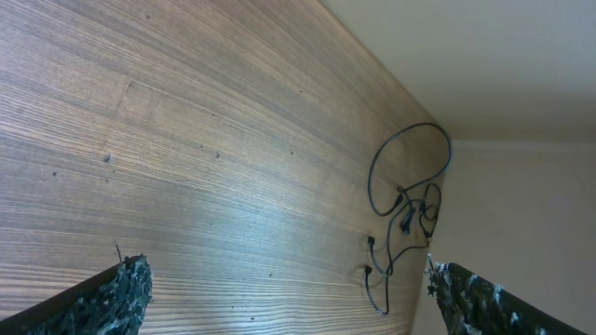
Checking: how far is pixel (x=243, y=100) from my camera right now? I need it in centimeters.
It's 46.0 centimeters away.
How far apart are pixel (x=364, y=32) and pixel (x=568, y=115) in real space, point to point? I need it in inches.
About 20.9 inches apart.
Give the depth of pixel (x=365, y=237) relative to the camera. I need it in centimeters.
Maybe 71.5 centimeters.
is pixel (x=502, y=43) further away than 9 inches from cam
Yep
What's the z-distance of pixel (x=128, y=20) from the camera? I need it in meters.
It's about 0.347 meters away.
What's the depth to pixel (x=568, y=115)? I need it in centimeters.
70.1 centimeters from the camera.
